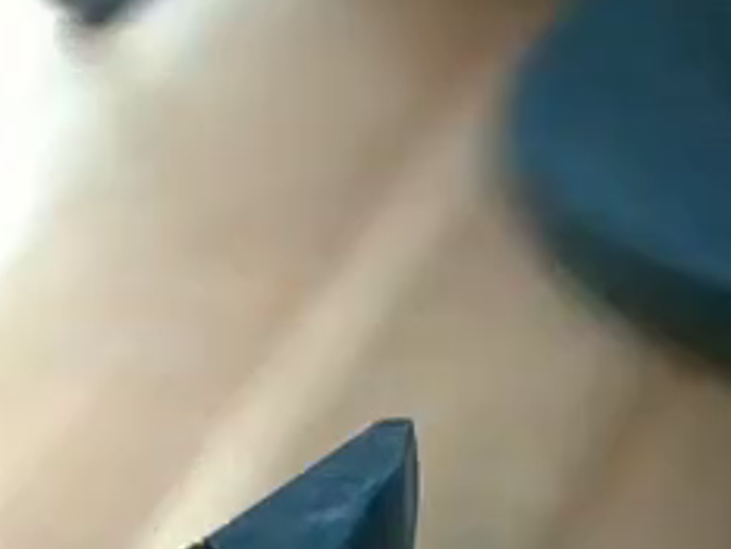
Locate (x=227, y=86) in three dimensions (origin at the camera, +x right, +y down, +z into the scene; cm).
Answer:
(-2.1, -2.9, 16.3)

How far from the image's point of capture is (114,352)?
0.464ft

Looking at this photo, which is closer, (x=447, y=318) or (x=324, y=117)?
(x=447, y=318)

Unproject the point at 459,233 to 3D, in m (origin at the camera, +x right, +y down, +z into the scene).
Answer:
(0.013, -0.006, 0.139)

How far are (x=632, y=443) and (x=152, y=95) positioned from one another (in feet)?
0.308

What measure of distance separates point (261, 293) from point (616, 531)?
0.057 meters

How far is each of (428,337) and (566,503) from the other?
0.094 feet

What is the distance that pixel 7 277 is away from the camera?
153 mm

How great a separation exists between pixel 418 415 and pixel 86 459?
0.140 ft

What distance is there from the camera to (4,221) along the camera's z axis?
0.159 metres

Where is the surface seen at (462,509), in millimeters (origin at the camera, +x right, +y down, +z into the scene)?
(12, 28, 118)

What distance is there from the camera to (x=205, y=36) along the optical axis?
171mm

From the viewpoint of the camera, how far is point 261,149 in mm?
155

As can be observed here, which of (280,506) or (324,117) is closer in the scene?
(280,506)

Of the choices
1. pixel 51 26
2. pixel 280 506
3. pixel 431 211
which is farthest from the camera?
pixel 51 26

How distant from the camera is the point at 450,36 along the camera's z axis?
0.159 meters

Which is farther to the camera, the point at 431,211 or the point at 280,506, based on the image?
the point at 431,211

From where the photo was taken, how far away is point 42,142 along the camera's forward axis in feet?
0.544

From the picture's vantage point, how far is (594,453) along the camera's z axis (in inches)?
4.64

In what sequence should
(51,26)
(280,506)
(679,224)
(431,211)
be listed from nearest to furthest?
(280,506)
(679,224)
(431,211)
(51,26)

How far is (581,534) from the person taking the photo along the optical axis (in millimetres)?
113

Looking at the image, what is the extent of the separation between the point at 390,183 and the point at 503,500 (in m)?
0.050
